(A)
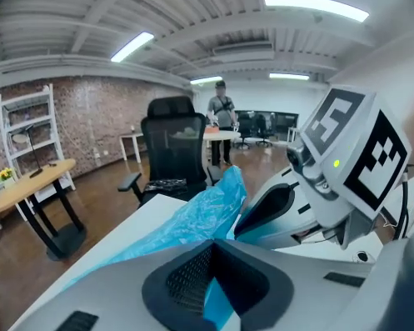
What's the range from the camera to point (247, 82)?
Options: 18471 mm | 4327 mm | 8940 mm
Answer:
4327 mm
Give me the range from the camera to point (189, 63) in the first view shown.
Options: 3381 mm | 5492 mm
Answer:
3381 mm
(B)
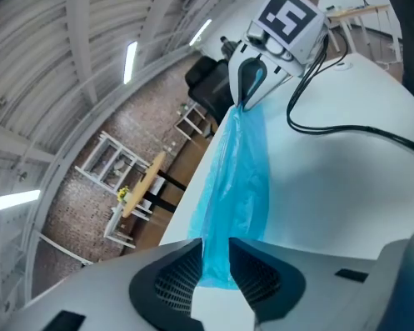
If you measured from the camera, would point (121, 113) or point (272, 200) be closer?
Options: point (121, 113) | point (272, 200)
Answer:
point (272, 200)
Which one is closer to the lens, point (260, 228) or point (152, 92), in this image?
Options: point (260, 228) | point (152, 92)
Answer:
point (260, 228)
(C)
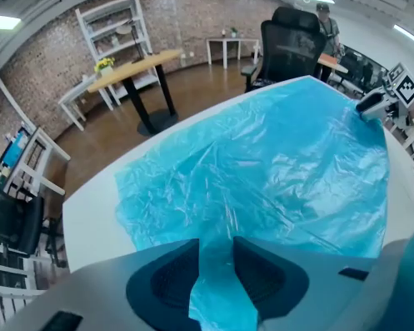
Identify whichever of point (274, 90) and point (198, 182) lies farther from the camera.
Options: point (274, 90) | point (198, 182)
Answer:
point (274, 90)
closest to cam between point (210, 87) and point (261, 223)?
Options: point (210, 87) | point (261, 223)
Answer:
point (261, 223)
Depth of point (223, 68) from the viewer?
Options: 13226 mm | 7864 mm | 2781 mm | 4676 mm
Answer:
2781 mm
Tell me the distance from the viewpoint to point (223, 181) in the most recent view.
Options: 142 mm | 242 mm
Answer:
142 mm
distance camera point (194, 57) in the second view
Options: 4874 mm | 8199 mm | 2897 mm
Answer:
4874 mm
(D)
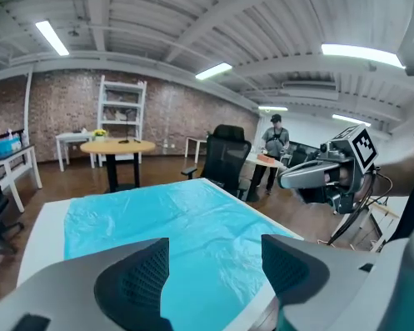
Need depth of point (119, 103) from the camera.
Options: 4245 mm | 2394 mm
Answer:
2394 mm
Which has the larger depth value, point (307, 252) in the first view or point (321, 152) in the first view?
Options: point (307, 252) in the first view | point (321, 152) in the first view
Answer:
point (307, 252) in the first view
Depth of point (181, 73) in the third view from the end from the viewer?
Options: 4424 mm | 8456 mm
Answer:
4424 mm
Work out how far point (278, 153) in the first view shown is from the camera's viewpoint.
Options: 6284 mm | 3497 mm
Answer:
3497 mm
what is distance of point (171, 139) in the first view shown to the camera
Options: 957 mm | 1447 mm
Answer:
957 mm
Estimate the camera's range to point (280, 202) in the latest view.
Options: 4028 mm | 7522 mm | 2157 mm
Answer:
2157 mm
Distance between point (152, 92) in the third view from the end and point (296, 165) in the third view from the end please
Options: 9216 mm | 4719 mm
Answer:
4719 mm
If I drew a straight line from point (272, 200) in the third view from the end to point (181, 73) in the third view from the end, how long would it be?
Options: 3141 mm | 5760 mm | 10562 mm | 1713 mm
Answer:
5760 mm
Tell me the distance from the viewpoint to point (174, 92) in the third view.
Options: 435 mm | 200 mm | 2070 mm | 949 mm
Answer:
2070 mm
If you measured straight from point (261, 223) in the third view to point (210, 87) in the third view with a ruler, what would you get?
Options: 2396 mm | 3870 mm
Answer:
2396 mm
